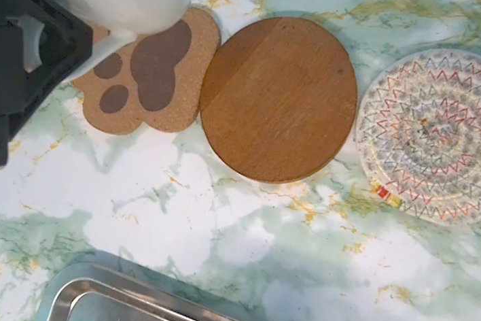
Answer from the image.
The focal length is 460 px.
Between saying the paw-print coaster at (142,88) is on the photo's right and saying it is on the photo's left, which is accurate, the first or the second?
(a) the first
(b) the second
(b)
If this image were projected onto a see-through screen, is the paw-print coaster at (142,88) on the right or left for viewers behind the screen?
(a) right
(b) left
(a)
